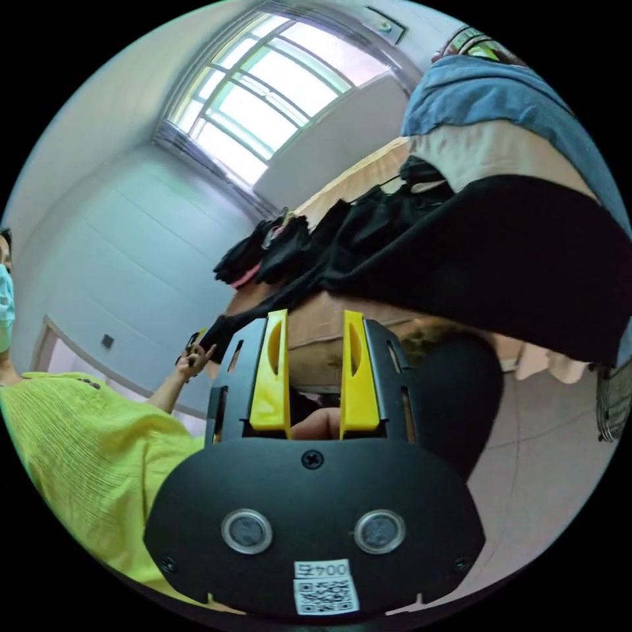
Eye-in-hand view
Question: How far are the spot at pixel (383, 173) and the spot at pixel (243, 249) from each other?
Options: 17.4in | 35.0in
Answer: 35.0in

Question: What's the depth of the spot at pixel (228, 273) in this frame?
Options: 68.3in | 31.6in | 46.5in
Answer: 46.5in

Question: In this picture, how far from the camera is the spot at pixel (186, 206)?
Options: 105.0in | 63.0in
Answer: 63.0in

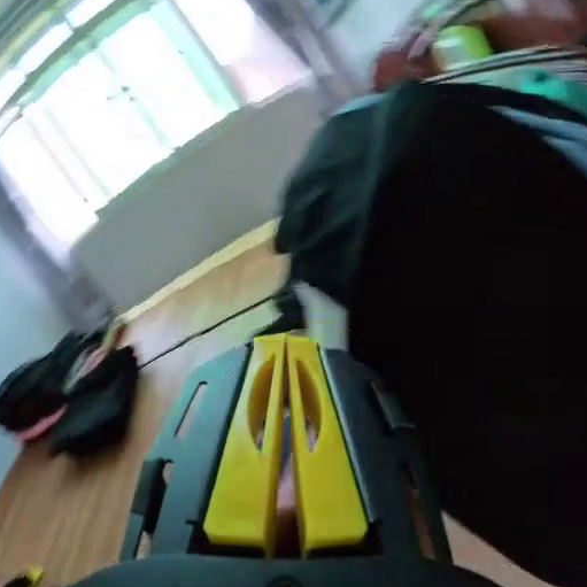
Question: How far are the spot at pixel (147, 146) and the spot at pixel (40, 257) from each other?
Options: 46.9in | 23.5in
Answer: 46.9in

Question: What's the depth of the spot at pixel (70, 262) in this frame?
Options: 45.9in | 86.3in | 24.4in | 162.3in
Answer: 86.3in

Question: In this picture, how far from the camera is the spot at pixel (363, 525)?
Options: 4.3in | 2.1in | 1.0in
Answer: 2.1in

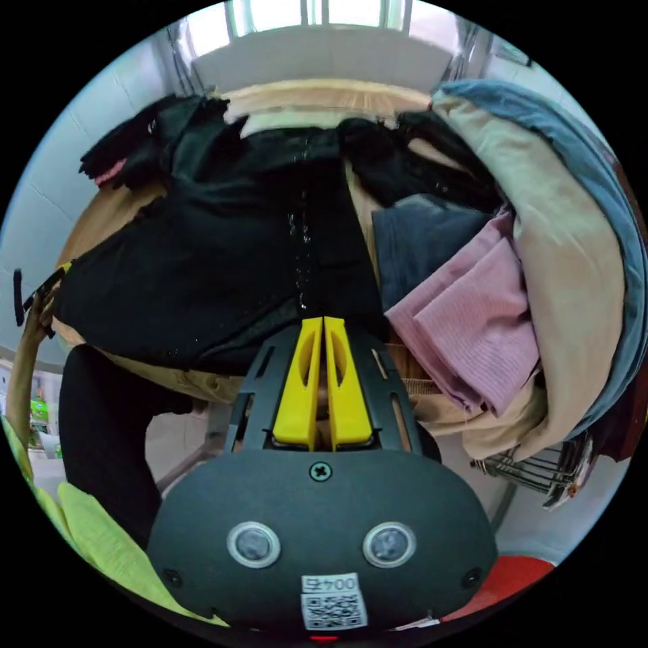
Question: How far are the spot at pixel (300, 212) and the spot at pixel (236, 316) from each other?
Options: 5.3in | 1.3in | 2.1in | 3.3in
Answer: 5.3in

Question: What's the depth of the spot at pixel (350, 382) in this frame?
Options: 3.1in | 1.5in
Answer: 3.1in

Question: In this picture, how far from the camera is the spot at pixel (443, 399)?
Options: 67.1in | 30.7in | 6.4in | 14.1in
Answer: 6.4in

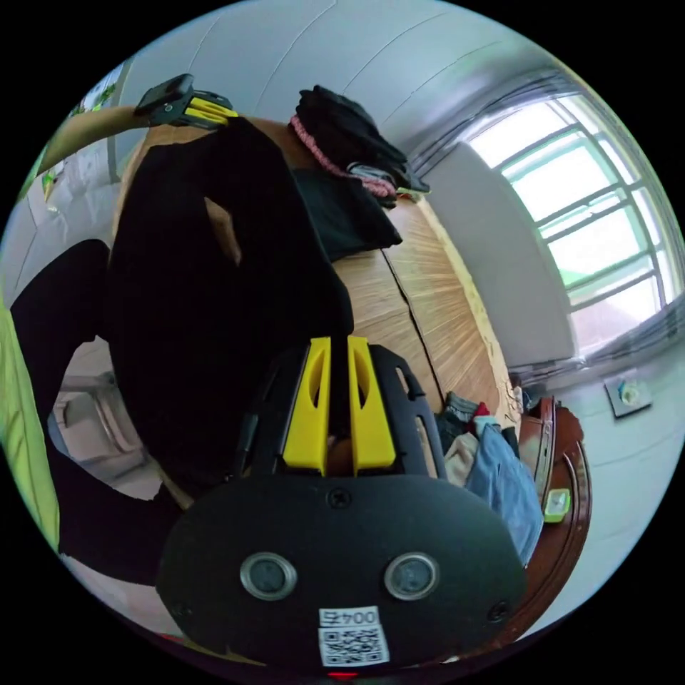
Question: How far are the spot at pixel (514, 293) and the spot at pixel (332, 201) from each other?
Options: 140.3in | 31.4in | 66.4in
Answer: 66.4in

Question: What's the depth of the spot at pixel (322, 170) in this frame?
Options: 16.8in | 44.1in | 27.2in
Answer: 16.8in

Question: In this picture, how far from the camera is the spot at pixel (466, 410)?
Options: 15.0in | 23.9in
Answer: 23.9in

